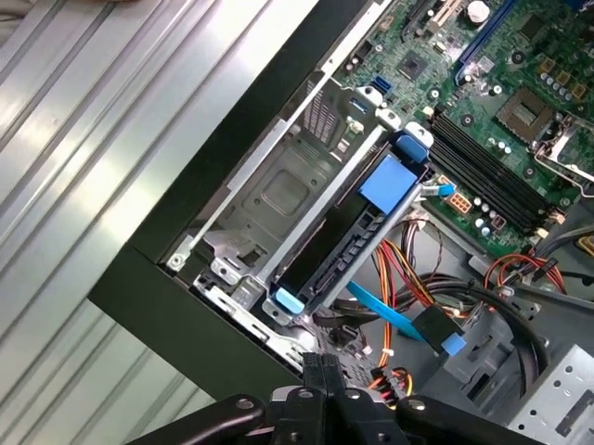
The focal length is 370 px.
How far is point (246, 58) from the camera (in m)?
0.353
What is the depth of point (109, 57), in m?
0.352
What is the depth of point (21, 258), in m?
0.357
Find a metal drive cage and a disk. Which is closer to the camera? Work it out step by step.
Metal drive cage: at (278, 190), depth ≈ 35.4 cm
Disk: at (345, 248), depth ≈ 20.3 cm
Comparison: 20.3 < 35.4
Answer: disk
